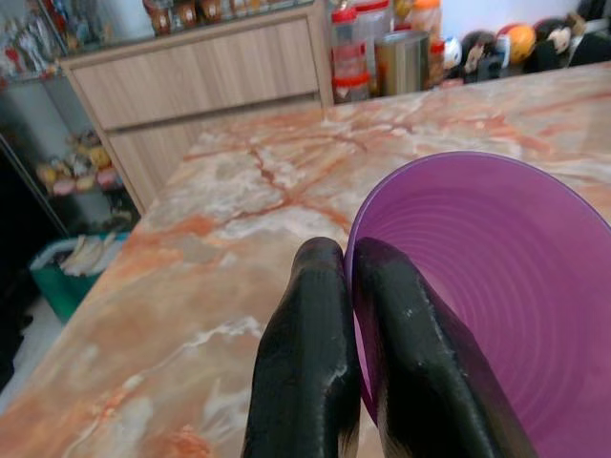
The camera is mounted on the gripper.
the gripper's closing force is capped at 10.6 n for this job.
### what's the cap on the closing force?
the closing force is capped at 10.6 n.

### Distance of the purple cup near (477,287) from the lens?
approximately 0.141 m

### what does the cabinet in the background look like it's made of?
it looks like light-coloured wood or a wood-look laminate.

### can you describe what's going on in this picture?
a dark two-fingered gripper is holding a purple cup by its rim over a marbled tabletop. behind it there are some jars with red and orange lids, a row of small figures and a light wood cabinet. a green bin sits off to the left.

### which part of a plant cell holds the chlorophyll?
the chloroplasts

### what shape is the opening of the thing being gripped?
round

